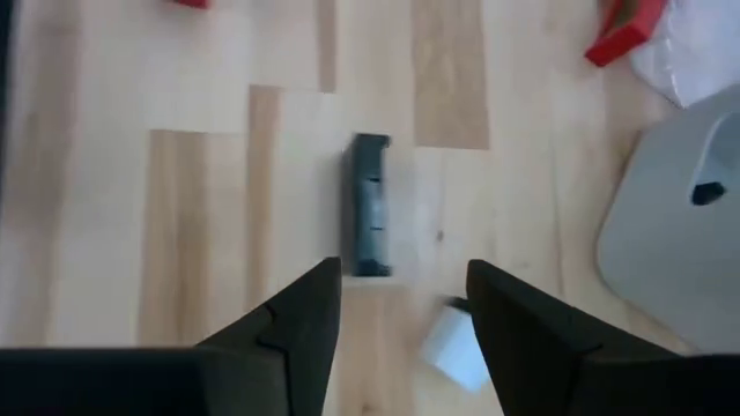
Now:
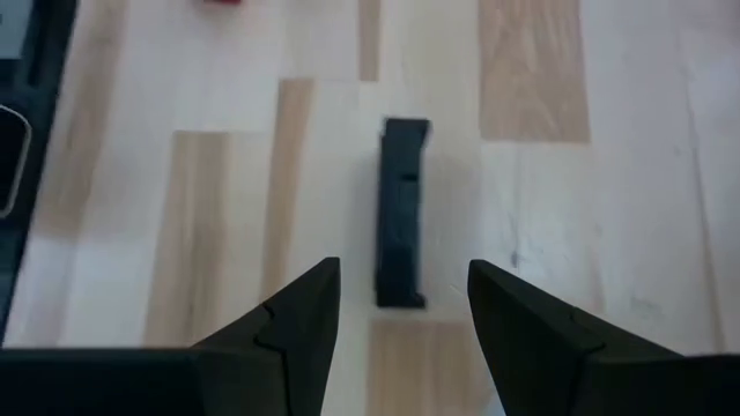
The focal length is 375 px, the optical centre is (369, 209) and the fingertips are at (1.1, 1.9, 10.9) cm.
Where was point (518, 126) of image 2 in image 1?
[442, 135]
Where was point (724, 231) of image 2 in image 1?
[568, 211]
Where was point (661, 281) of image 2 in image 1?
[532, 247]
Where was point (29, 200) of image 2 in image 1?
out of view
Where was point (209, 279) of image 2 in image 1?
[197, 267]
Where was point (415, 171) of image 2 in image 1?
[379, 175]
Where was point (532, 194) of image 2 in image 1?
[451, 188]
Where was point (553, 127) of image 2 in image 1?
[465, 137]
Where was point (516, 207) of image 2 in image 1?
[441, 198]
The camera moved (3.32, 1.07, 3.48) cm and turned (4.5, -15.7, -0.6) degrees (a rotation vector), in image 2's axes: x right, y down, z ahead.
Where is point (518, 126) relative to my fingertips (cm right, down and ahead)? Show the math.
Match in image 1: (442, 135)
Lens distortion: small
With the camera's turn undone = (442, 135) rotated by (-4.5, 15.7, 0.6) degrees = (557, 161)
Disparity in x = 557 - 518 = 39 px
Pixels from centre = 557 - 369 = 188 px
Depth = (focal length * move right - pixels from centre * move ahead) / disparity = (375 * 3.32 - 188 * 3.48) / 39 = (1245 - 654.24) / 39 = 590.76 / 39 = 15.1 cm
Right of the camera = (x - centre x) * depth / focal length = (518 - 369) * 15.1 / 375 = 6.0 cm
Down from the camera = (y - centre y) * depth / focal length = (126 - 209) * 15.1 / 375 = -3.3 cm
From the fingertips = (right, down, depth) - fingertips = (6.0, -3.3, 15.1) - (1.1, 1.9, 10.9) = (4.9, -5.2, 4.2) cm
Is that point where the fingertips would close? no
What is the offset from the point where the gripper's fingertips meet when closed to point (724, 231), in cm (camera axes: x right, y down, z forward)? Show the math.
Match in image 1: (568, 211)
Lens distortion: small
With the camera's turn undone = (568, 211) rotated by (-4.5, 15.7, 0.6) degrees = (728, 248)
Disparity in y = 248 - 231 = 17 px
Pixels from centre = 248 - 209 = 39 px
Depth = (focal length * move down - pixels from centre * move ahead) / disparity = (375 * 1.07 - 39 * 3.48) / 17 = (401.25 - 135.72) / 17 = 265.53 / 17 = 15.6 cm
Right of the camera = (x - centre x) * depth / focal length = (724 - 369) * 15.6 / 375 = 14.8 cm
Down from the camera = (y - centre y) * depth / focal length = (231 - 209) * 15.6 / 375 = 0.9 cm
From the fingertips = (right, down, depth) - fingertips = (14.8, 0.9, 15.6) - (1.1, 1.9, 10.9) = (13.7, -1.0, 4.7) cm
Is that point where the fingertips would close? no
